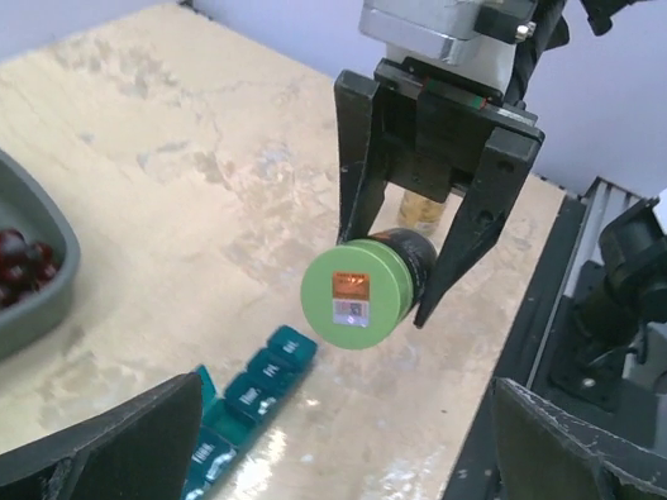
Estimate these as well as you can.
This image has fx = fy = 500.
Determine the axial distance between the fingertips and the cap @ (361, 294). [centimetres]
The approach depth from the fingertips to the cap @ (361, 294) is about 7.3 centimetres.

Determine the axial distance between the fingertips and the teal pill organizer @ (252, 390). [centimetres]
The approach depth from the fingertips to the teal pill organizer @ (252, 390) is about 13.3 centimetres.

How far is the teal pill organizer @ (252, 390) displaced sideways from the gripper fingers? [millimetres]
The side-to-side move that centers the gripper on the teal pill organizer @ (252, 390) is 86 millimetres left.

